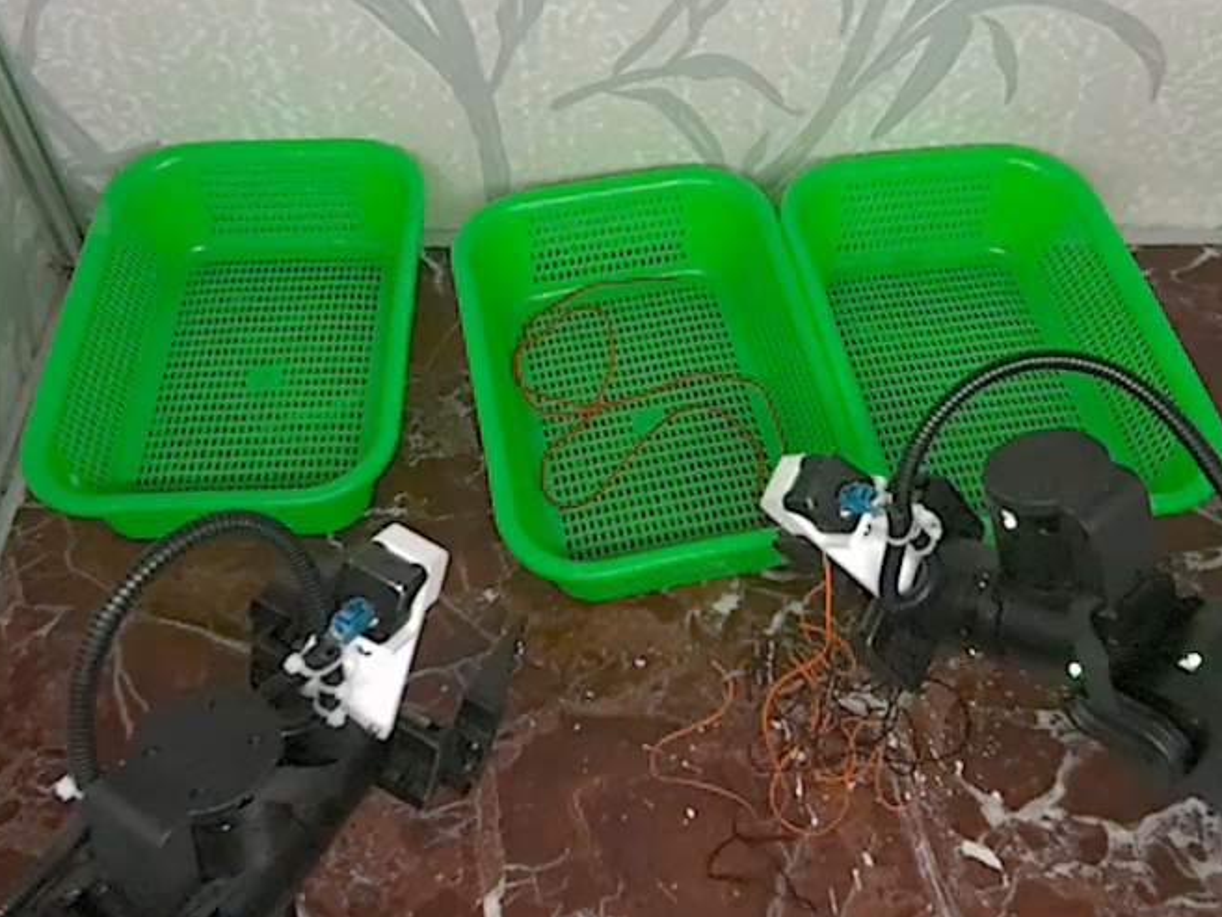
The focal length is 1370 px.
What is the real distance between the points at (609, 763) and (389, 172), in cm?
54.4
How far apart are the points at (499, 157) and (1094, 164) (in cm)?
53.0
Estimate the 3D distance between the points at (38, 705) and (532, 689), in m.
0.34
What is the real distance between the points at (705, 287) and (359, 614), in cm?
67.0
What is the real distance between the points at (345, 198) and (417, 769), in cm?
67.3
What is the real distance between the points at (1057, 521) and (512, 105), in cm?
71.0
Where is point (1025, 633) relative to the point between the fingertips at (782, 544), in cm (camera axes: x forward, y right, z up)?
-13.0, 10.6, -2.5
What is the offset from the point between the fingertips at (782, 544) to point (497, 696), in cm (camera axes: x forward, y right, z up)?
-14.0, -14.6, -5.3
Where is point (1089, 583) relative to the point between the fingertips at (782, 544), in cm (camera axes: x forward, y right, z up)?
-17.6, 12.1, 0.6
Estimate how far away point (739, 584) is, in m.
1.01
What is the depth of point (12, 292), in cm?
120.4
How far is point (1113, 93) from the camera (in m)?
1.17
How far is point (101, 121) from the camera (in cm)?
117.1
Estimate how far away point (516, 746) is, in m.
0.93
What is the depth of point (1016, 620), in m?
0.66
